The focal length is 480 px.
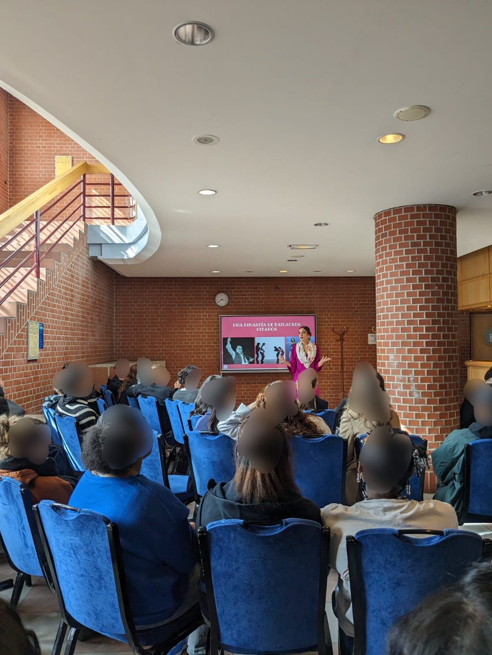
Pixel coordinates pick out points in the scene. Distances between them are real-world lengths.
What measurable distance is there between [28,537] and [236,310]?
326 inches

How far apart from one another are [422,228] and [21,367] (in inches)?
170

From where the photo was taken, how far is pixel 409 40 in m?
2.20

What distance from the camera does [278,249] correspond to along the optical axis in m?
7.33

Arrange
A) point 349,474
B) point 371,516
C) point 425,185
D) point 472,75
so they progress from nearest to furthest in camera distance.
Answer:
point 371,516
point 472,75
point 349,474
point 425,185

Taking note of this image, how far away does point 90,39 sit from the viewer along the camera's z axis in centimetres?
219

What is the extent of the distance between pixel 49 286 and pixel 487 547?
5.32 m

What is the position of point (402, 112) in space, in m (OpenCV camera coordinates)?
(0.95, -1.30, 2.90)

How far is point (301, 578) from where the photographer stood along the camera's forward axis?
5.15 ft

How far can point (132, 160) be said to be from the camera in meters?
3.66

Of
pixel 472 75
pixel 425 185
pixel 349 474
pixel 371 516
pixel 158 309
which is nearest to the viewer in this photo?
pixel 371 516

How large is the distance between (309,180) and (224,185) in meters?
0.75

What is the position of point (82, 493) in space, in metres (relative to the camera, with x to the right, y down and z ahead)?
(-0.62, 0.63, 1.81)

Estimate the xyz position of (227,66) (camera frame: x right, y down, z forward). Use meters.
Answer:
(-0.09, -1.31, 2.41)

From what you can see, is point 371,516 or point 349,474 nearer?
point 371,516

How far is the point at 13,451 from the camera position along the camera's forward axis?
2350mm

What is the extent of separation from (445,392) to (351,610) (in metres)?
3.63

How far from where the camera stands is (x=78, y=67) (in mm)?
2426

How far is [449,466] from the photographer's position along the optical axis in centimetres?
301

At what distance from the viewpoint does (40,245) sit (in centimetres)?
598

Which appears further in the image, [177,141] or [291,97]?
[177,141]

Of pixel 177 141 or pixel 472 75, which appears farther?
pixel 177 141

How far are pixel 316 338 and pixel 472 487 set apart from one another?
7458mm
